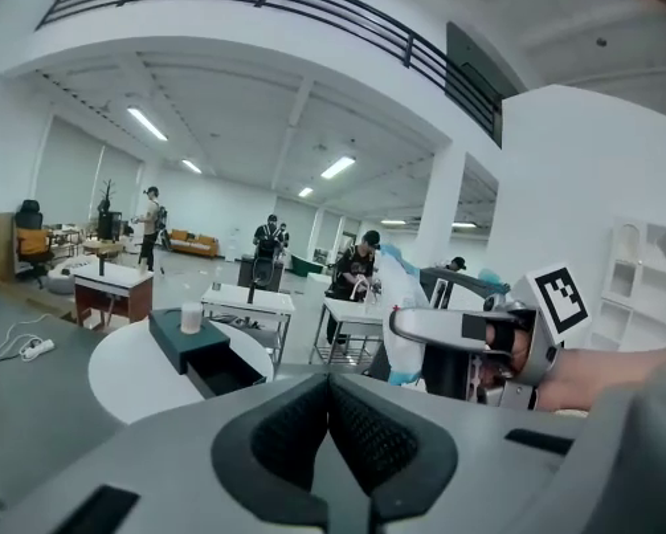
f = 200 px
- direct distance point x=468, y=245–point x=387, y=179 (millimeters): 3243
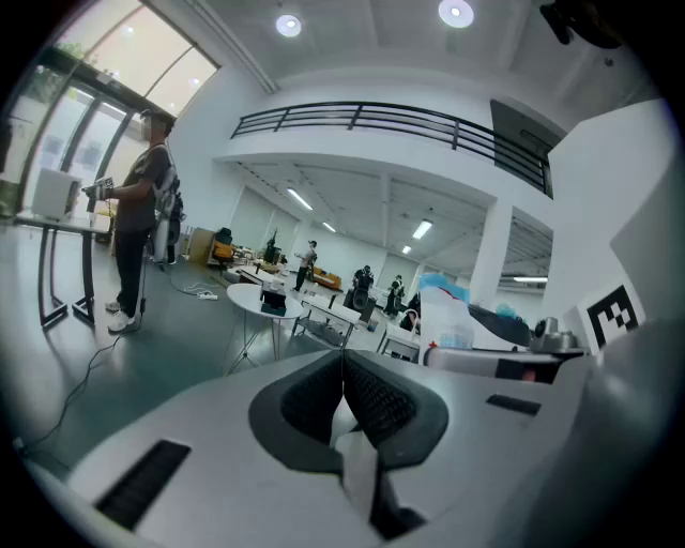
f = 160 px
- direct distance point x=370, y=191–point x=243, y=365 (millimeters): 3451
